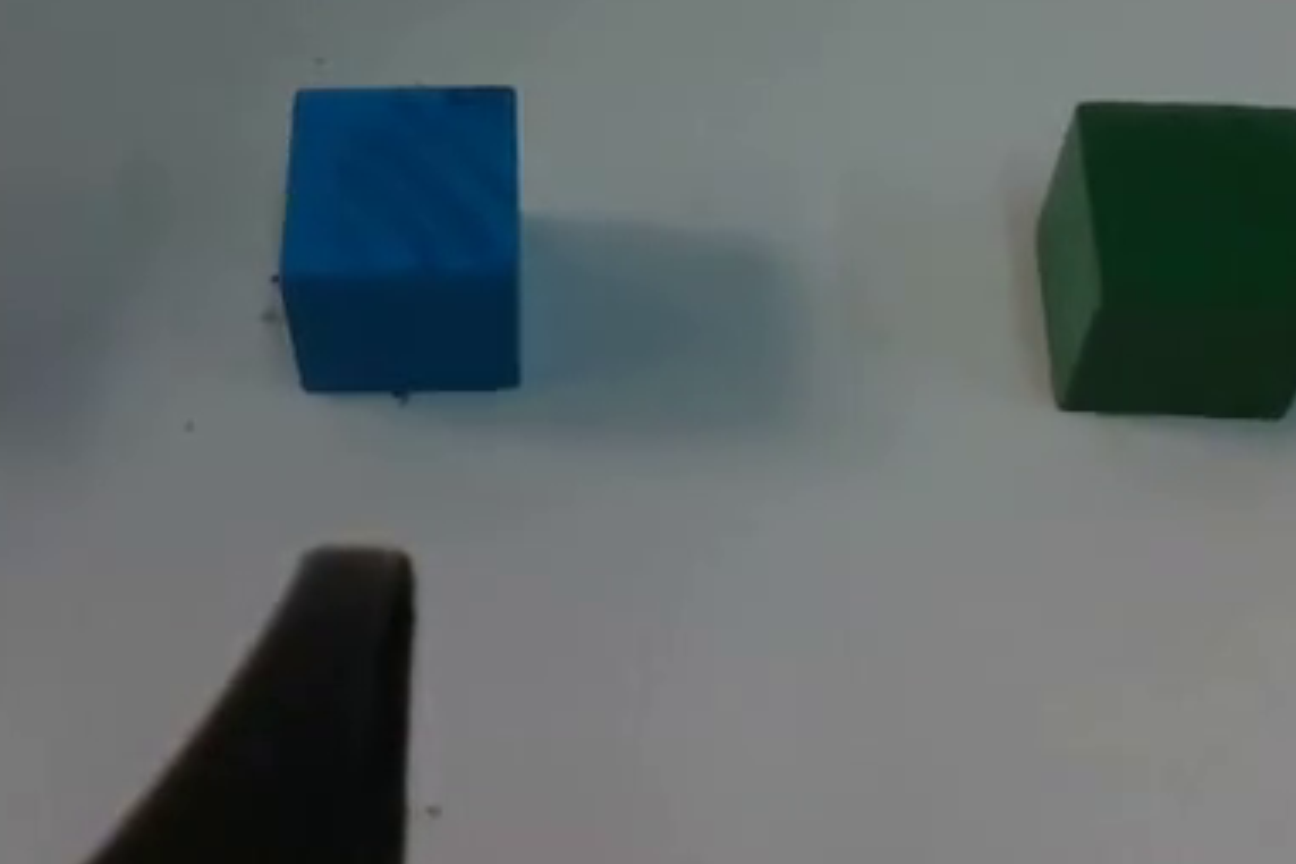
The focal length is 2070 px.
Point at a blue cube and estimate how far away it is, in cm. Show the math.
Location: (403, 239)
Edge pixels: (399, 90), (399, 396)
Apparent span = 396 - 90 = 306 px
Real span ≈ 6.9 cm
Depth = focal length * real span / apparent span = 2070 * 6.9 / 306 = 46.7 cm
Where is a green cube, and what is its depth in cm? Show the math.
Location: (1185, 256)
Edge pixels: (1185, 417), (1196, 104)
Apparent span = sqrt((1196 - 1185)^2 + (417 - 104)^2) = 313 px
Real span ≈ 6.8 cm
Depth = focal length * real span / apparent span = 2070 * 6.8 / 313 = 45.0 cm
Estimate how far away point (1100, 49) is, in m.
0.519
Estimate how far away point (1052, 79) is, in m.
0.513
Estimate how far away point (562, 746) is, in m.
0.414
